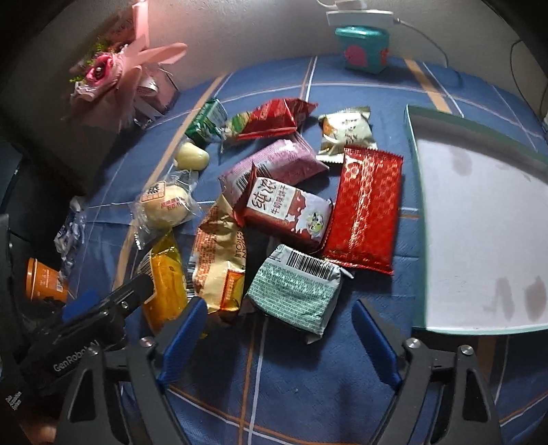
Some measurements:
How much distance lies between the surface at 306,412 and the surface at 291,316, point to point? Measure in inches.
=> 3.4
What's the distance from my viewpoint to the surface at 124,137? Measure in inches.
=> 18.2
Which is nearest the camera out of the surface at 306,412 and the surface at 213,405?
=> surface at 306,412
Estimate the camera's range to the surface at 311,411. Measure in inches.
=> 4.9
Tell me the distance from the viewpoint to the surface at 378,225. Measure in inches.
=> 6.0
The surface at 386,237 — depth? Measure in inches.
=> 5.9
Along the viewing direction, how far away is the surface at 291,316? Measure in inches.
=> 5.4
